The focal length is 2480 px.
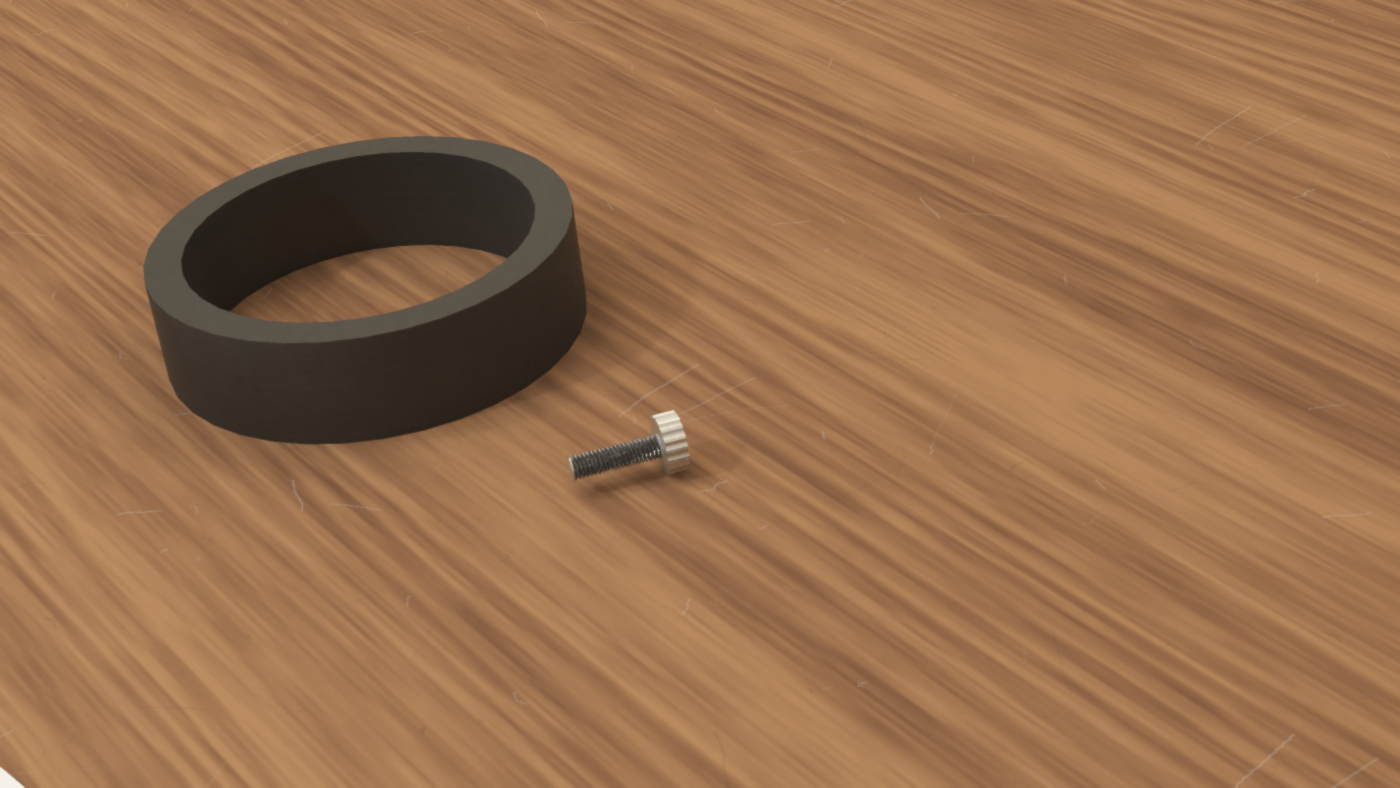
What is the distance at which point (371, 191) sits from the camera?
0.567 meters

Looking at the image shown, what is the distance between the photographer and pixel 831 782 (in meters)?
0.400

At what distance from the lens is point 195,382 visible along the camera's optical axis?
0.512 m

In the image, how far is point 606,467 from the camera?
47.6 centimetres

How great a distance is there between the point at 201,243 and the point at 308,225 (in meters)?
0.032

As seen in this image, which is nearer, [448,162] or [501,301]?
[501,301]

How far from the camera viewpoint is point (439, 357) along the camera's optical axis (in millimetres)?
498

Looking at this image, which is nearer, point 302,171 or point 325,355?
point 325,355

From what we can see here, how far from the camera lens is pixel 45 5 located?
2.392 feet

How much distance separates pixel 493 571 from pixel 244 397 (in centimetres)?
7.7

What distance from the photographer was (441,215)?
0.568 m

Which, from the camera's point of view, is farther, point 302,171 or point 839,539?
point 302,171

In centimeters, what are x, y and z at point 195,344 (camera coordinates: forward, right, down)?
(50.4, -10.2, -1.0)

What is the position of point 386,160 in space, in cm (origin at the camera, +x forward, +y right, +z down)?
(56.3, -7.1, -5.3)

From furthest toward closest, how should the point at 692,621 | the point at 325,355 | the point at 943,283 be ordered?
the point at 943,283 → the point at 325,355 → the point at 692,621

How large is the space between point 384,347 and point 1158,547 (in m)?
0.157

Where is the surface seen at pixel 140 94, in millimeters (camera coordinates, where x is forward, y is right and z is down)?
(666, -150, -80)

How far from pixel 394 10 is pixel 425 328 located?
22.7cm

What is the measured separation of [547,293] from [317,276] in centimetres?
7.7

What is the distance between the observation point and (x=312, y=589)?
46.1cm

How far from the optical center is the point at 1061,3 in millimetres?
653

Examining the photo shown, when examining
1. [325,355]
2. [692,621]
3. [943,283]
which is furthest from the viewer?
[943,283]

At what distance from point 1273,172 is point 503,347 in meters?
0.182
